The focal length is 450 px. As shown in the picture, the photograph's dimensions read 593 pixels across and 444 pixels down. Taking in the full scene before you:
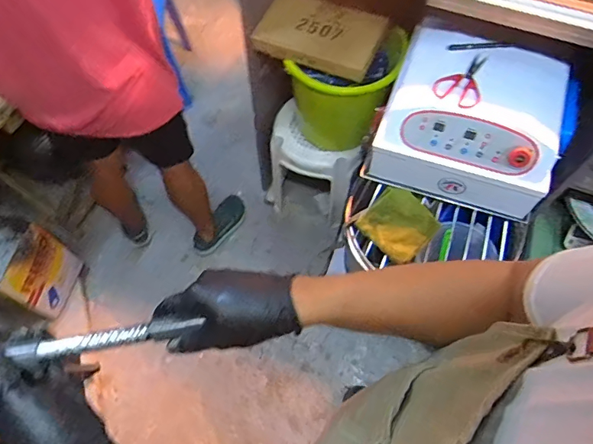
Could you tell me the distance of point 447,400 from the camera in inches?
13.71

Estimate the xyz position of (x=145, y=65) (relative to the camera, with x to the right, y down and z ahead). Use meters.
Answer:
(-0.361, -0.374, 1.076)

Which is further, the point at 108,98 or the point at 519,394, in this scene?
the point at 108,98

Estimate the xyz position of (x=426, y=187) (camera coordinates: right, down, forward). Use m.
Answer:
(0.299, -0.080, 1.032)

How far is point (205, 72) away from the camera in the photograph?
222.7cm

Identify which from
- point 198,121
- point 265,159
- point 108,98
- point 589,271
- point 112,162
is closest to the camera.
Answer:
point 589,271

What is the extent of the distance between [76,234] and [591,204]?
171.6 cm

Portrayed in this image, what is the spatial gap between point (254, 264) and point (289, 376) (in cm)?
54.7

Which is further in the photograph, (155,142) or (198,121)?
(198,121)

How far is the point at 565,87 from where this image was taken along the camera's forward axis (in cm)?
98.9

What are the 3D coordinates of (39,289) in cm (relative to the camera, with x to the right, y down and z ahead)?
(-81.0, 21.3, 141.6)

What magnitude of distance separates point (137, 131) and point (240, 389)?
868mm

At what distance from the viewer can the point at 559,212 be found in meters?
1.29

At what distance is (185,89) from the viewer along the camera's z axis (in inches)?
82.33

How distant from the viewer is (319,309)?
43.8 centimetres

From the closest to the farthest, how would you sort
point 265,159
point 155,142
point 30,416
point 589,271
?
point 589,271 → point 30,416 → point 155,142 → point 265,159

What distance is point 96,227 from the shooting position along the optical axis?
5.789 ft

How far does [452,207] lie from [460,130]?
0.815ft

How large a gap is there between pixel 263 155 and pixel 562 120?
103.7 cm

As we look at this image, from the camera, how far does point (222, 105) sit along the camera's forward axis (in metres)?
2.24

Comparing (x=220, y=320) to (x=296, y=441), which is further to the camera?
(x=296, y=441)

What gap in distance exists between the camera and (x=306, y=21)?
1145 mm

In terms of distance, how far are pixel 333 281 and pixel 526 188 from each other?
663 millimetres
